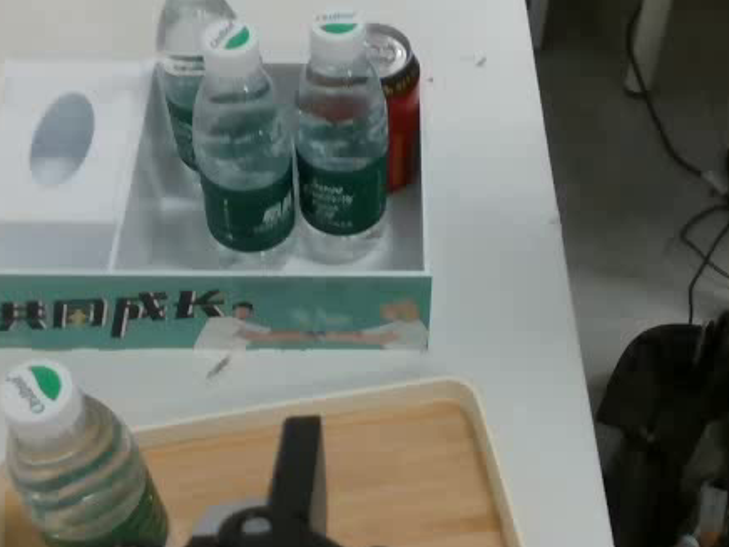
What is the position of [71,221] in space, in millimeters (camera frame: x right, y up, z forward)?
(-184, 32, 641)

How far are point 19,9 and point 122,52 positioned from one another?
11.1cm

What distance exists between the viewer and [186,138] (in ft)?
2.287

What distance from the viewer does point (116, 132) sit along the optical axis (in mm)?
689

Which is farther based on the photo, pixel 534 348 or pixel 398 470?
pixel 534 348

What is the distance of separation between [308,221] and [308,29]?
10.16 inches

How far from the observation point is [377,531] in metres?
0.591

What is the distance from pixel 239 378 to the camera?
0.662 meters

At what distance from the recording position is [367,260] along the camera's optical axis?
0.715 meters

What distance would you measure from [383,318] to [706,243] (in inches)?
37.70

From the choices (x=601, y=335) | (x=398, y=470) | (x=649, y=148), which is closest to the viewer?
(x=398, y=470)

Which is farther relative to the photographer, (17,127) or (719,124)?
(719,124)

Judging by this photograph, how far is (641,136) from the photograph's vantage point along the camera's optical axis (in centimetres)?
160.7

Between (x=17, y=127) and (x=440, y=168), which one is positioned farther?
(x=440, y=168)

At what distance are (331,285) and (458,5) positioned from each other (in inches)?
15.00

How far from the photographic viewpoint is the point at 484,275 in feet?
2.344

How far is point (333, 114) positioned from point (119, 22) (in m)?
0.357

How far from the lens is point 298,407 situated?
24.77 inches

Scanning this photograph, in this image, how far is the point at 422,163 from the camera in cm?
67.0

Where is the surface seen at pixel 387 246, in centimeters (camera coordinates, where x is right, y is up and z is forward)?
(1.6, 1.9, 72.2)

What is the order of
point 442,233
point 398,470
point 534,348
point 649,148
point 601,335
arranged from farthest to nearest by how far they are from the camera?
point 649,148
point 601,335
point 442,233
point 534,348
point 398,470

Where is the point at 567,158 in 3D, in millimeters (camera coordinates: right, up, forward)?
(316, 180, 1582)

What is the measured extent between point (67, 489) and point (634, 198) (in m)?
1.218
